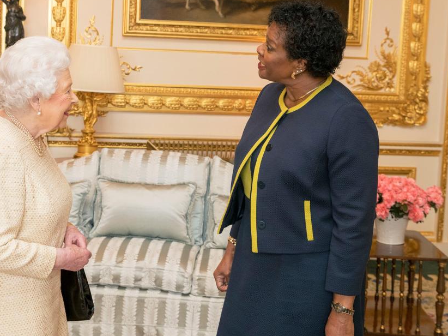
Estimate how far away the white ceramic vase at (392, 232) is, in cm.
391.0
